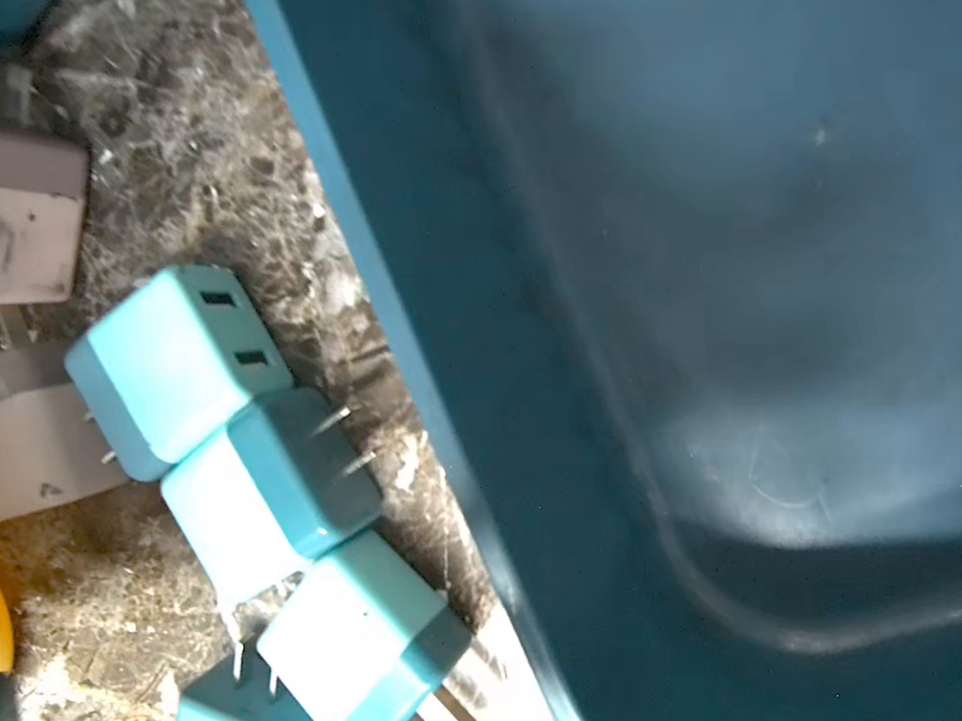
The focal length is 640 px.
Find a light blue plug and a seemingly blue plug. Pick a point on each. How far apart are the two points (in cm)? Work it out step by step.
Light blue plug: pixel (168, 367), depth ≈ 16.9 cm
Seemingly blue plug: pixel (364, 643), depth ≈ 16.8 cm
Offset across the image ≈ 8.6 cm
Depth offset = 16.9 - 16.8 = 0.1 cm
Straight-line distance = sqrt(offset across the image^2 + depth offset^2) = sqrt(8.6^2 + 0.1^2) = 8.6 cm
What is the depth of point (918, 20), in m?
0.136
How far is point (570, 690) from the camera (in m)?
0.108
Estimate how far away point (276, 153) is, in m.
0.181
